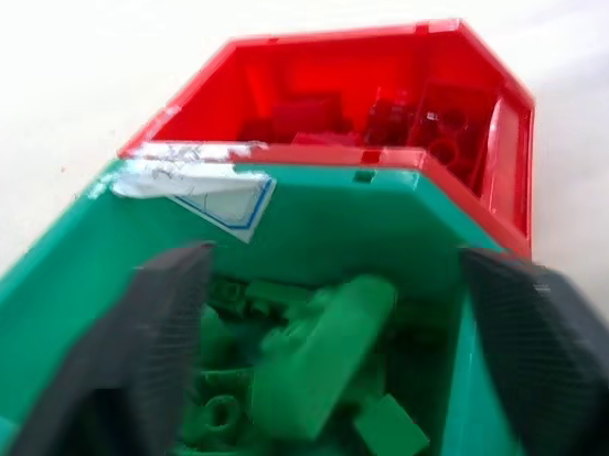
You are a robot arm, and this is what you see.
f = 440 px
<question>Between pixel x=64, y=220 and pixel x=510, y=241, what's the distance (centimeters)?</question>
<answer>~16.9cm</answer>
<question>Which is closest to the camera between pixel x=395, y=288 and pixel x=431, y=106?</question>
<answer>Pixel x=395, y=288</answer>
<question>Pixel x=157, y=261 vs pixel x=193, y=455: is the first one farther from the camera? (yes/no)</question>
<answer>No</answer>
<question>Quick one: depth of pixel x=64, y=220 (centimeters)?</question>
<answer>~17.4cm</answer>
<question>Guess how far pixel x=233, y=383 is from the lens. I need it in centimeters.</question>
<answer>~16.7cm</answer>
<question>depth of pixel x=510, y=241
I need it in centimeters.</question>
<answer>~15.0cm</answer>
